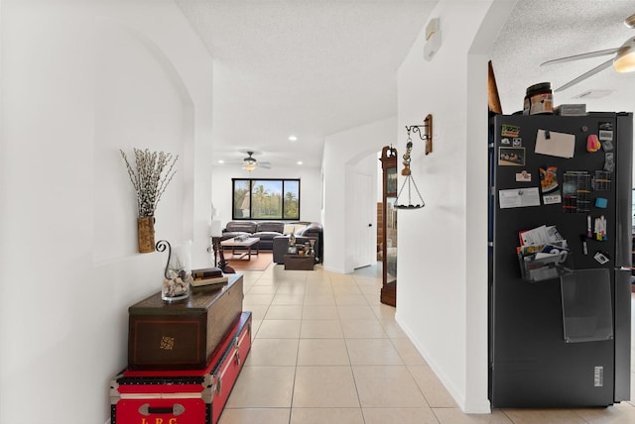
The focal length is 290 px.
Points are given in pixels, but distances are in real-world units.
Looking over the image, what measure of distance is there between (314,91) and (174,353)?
11.3ft

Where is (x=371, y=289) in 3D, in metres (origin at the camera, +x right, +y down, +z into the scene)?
(0.86, 1.24, 4.59)

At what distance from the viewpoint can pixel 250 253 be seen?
26.6 feet

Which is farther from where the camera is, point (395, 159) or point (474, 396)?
point (395, 159)

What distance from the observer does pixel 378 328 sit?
307cm

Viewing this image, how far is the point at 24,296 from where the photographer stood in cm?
114

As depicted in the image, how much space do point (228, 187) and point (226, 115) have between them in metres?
5.51

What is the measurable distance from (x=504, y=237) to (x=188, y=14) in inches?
116

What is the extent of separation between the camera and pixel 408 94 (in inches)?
118

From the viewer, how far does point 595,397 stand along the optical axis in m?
1.82

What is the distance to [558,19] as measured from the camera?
7.70 feet

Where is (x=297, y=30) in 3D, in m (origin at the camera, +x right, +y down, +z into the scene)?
(-0.18, -1.63, 2.58)

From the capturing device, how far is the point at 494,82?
6.97 feet

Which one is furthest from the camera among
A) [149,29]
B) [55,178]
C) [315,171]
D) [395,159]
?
[315,171]

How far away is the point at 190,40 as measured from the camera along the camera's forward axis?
253 centimetres

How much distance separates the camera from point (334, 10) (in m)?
2.32

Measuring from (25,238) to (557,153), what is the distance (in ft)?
9.13

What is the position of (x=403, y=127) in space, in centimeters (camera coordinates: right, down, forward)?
(93, -92, 311)

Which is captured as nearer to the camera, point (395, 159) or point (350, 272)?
point (395, 159)

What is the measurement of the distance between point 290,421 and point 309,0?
294 centimetres

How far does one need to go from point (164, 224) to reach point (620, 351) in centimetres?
327

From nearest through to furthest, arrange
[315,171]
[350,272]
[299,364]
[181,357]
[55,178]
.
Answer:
[55,178] → [181,357] → [299,364] → [350,272] → [315,171]
